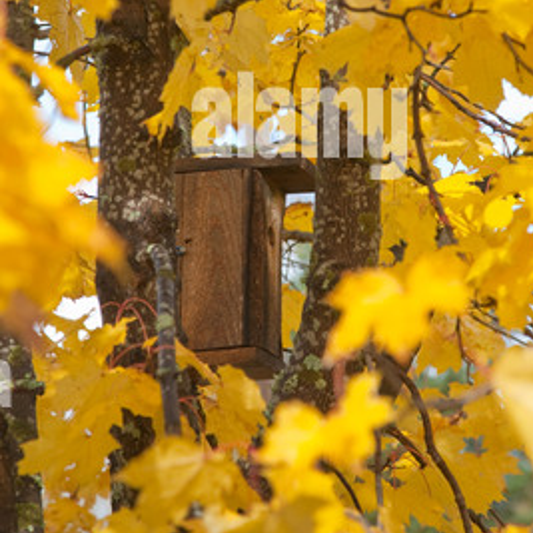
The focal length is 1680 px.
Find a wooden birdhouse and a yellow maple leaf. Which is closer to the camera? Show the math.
Wooden birdhouse: at (234, 256), depth ≈ 279.8 cm
Yellow maple leaf: at (396, 304), depth ≈ 148.5 cm
Depths: 148.5 < 279.8
Closer: yellow maple leaf
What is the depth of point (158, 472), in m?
1.64
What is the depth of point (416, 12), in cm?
204.2
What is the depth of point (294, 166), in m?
2.81
